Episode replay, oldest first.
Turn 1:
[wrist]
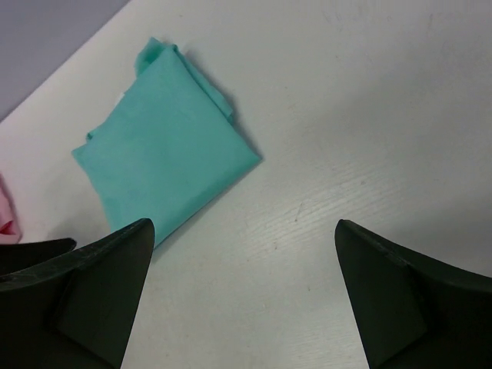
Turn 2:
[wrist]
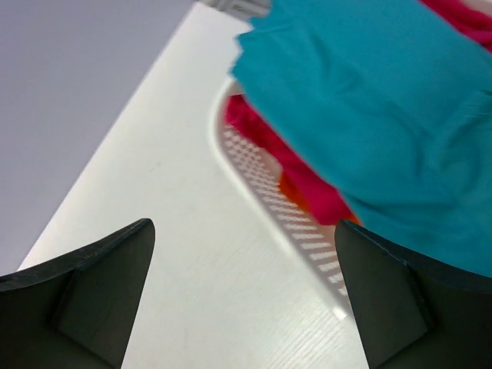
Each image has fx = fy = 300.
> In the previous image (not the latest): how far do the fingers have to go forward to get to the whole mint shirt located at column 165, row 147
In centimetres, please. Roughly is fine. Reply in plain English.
Around 20 cm forward.
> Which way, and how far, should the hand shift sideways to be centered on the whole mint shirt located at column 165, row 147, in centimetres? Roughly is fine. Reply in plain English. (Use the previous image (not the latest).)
It comes to 10 cm to the left.
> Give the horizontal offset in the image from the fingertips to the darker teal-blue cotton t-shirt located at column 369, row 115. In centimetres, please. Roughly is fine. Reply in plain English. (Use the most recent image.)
It's 10 cm to the right.
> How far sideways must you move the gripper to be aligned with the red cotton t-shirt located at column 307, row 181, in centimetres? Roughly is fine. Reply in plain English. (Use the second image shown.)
Probably 6 cm to the right.
